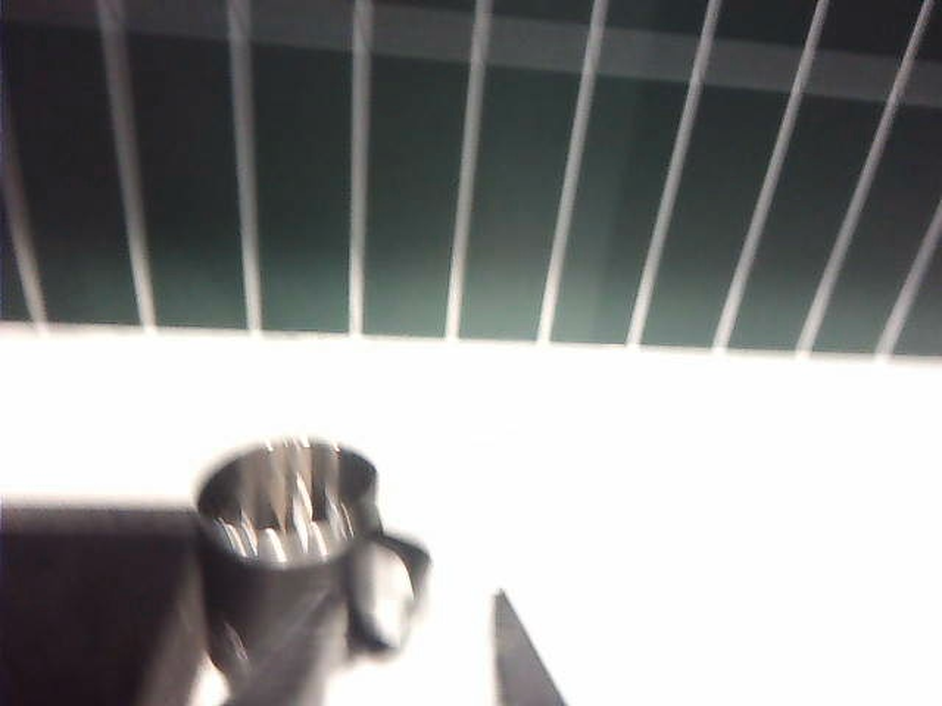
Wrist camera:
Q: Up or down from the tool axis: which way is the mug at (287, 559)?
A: For pointing at the mug at (287, 559), the required vertical shift in the end effector's frame is down.
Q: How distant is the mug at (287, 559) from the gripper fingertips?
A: The fingertips are 205 millimeters from the mug at (287, 559).
